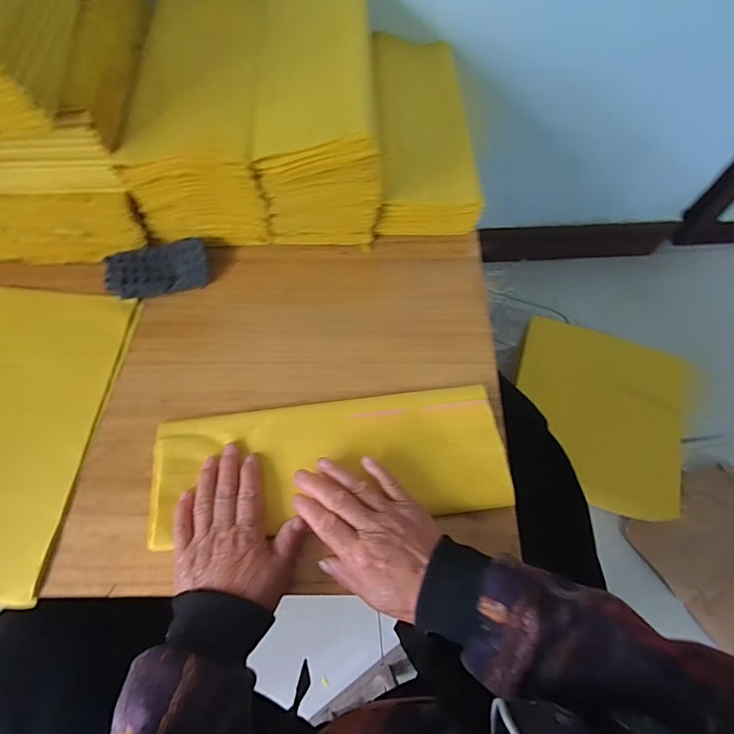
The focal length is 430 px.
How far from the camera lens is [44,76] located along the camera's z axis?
355 millimetres

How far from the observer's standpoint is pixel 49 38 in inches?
14.18

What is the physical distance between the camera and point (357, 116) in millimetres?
417

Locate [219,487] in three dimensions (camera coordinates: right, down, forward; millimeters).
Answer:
(-131, 107, 383)

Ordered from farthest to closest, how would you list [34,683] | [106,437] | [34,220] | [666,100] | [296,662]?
[666,100] → [296,662] → [34,220] → [106,437] → [34,683]

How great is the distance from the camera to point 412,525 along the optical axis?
347mm

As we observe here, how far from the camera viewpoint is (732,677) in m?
0.248

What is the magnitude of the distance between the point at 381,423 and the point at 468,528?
12.3cm

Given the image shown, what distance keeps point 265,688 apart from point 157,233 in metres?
0.687

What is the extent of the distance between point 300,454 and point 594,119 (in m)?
1.173

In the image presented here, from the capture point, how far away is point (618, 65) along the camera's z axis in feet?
3.368

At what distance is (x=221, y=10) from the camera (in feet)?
1.662

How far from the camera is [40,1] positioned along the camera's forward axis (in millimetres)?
349

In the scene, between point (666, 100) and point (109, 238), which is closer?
point (109, 238)

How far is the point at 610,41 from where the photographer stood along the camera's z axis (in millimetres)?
1020

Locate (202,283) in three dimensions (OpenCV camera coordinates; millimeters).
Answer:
(-186, -94, 490)

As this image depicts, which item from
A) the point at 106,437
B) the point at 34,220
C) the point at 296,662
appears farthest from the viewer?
the point at 296,662

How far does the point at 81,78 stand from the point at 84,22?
52 millimetres

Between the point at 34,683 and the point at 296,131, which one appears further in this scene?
the point at 296,131

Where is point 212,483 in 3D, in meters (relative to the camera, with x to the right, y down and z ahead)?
(-0.138, 0.104, 0.386)

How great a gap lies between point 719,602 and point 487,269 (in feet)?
2.607

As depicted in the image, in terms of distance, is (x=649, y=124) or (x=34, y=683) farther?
(x=649, y=124)

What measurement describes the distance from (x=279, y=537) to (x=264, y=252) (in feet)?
1.055
